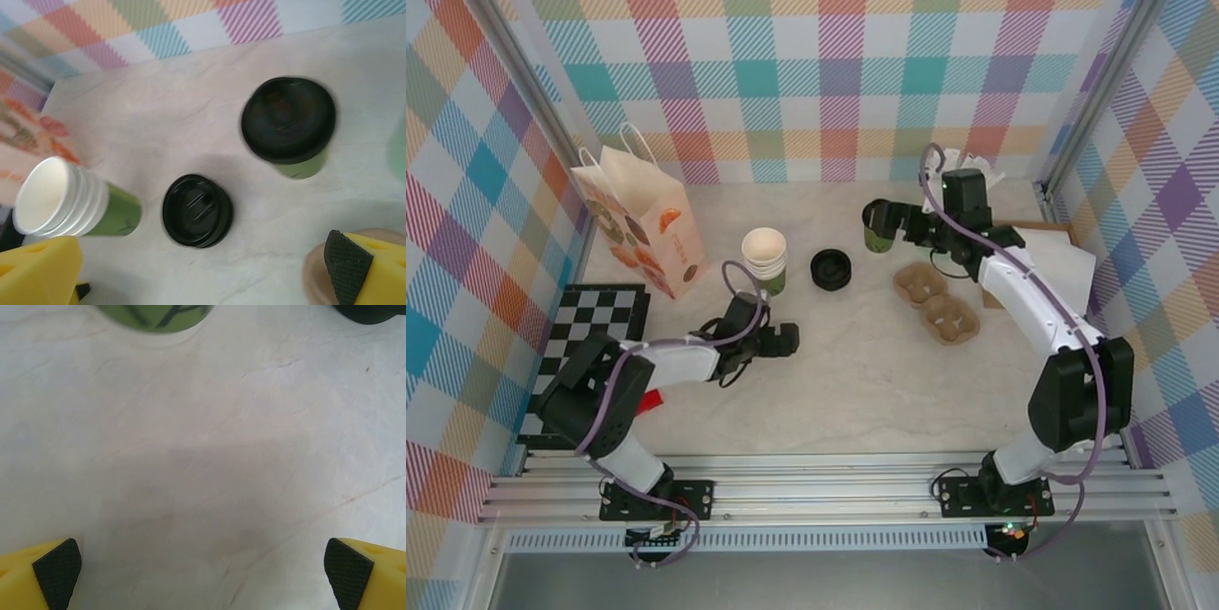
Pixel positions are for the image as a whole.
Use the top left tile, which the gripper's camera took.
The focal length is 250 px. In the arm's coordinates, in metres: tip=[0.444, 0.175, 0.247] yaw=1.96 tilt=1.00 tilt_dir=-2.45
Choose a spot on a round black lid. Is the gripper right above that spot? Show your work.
Round black lid: pixel (288, 119)
Spot straight below the gripper: (291, 268)
Gap right in the picture ~ 0.034 m
Gap up in the picture ~ 0.115 m
Picture right, in the arm's axes = (cos(yaw), sin(yaw)) = (cos(1.96), sin(1.96)) = (-0.379, 0.925)
Picture up, in the arm's axes = (-sin(yaw), cos(yaw)) = (-0.925, -0.379)
Move = gap right * picture right + gap up * picture up = 0.034 * (-0.379, 0.925) + 0.115 * (-0.925, -0.379) = (-0.119, -0.012) m
Goal = tip + move = (0.444, 0.175) + (-0.119, -0.012) = (0.325, 0.163) m
Length of the move = sqrt((-0.119)**2 + (-0.012)**2) = 0.120 m
Lined up (within 0.02 m)? 0.120 >= 0.02, so no
